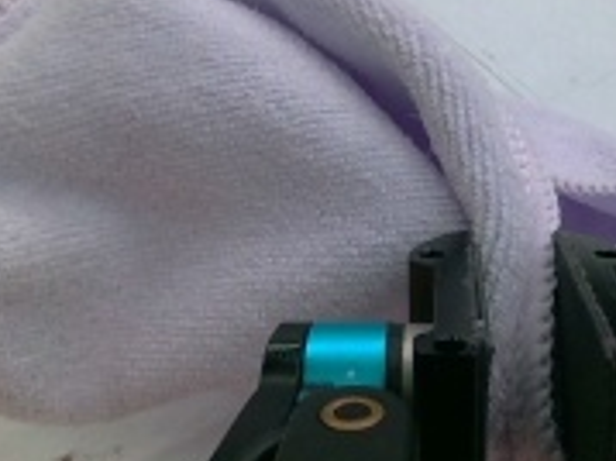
Seen from the camera, the towel @ (160,177) lies at a depth of 0.108 metres.
From where the picture was taken, the spot at (273,139) is about 0.105 metres away.
Relative to the camera, the spot at (411,180) sits at a depth of 0.107 metres.
By my estimate, the spot at (376,435) is 0.065 metres from the camera.
